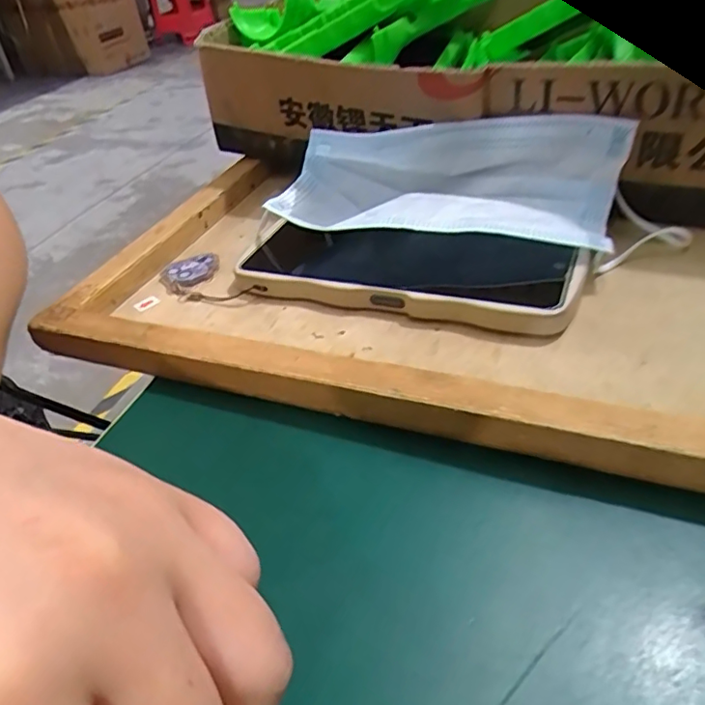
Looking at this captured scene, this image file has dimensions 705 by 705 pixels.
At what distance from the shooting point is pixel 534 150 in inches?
11.31

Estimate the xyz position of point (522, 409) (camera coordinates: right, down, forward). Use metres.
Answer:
(0.057, 0.019, 0.191)

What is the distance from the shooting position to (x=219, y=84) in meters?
0.378

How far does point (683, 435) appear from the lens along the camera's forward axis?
0.176 metres

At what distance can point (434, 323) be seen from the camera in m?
0.258

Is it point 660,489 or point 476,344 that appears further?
point 476,344

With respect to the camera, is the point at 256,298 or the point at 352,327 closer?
the point at 352,327

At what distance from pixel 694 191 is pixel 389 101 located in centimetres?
16.3

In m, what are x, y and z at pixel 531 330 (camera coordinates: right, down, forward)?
(0.075, -0.009, 0.239)

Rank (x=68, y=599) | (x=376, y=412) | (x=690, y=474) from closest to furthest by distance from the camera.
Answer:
(x=68, y=599), (x=690, y=474), (x=376, y=412)

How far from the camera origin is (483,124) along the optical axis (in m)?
0.296

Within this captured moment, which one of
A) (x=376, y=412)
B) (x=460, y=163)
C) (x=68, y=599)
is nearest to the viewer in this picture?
(x=68, y=599)

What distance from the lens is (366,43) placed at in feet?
1.187

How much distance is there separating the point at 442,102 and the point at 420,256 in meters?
0.085

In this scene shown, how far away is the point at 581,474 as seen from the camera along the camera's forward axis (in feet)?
0.626

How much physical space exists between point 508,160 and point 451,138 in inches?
1.26

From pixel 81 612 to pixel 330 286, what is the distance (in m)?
0.204

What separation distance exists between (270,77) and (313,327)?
0.606ft

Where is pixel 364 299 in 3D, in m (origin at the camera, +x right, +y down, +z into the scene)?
(0.006, -0.025, 0.270)

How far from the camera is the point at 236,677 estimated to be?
0.107m

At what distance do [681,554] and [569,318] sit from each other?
9.6cm

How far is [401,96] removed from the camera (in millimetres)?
313

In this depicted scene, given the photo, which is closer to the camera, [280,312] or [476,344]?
[476,344]
